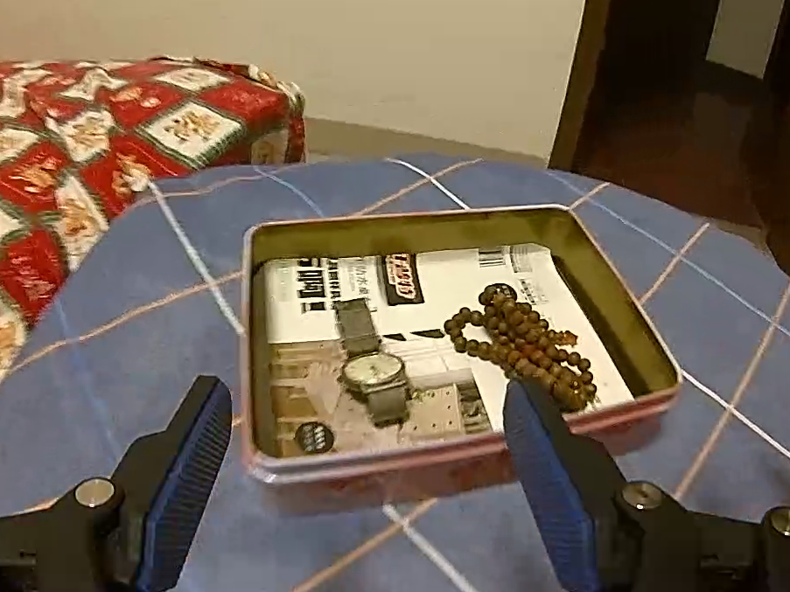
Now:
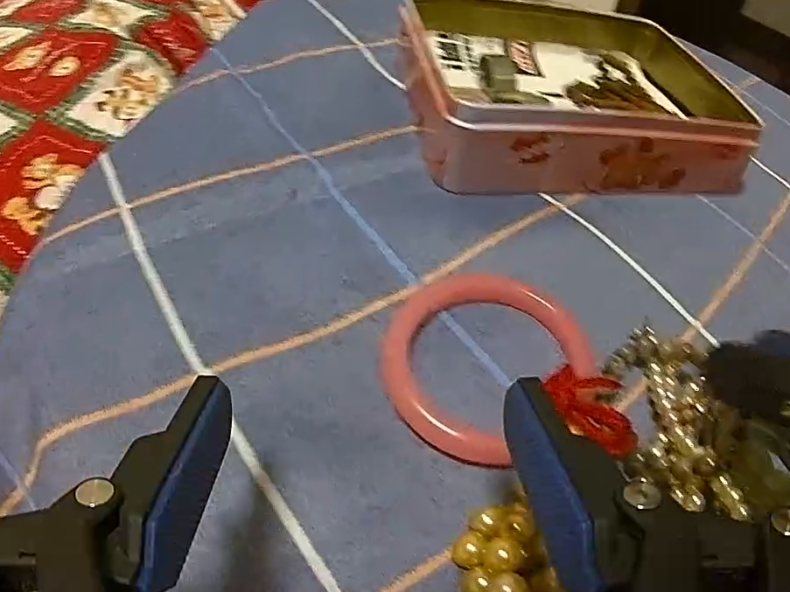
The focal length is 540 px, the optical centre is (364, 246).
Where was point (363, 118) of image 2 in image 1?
hidden
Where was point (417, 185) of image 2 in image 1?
[238, 510]
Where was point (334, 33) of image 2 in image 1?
[186, 266]
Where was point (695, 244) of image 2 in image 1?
hidden
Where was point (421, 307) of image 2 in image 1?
out of view
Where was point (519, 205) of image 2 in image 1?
[356, 526]
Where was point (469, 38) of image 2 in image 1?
[337, 262]
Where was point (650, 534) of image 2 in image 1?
on the gripper
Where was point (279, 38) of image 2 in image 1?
[124, 280]
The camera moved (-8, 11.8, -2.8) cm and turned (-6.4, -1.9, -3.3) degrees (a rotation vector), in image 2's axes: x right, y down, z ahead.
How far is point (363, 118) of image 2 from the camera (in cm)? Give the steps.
Same point in image 1: hidden, so can't triangulate
Depth ≈ 28.8 cm
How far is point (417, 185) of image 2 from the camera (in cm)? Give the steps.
Same point in image 1: (238, 510)
Lens distortion: too large to triangulate
Depth ≈ 25.5 cm
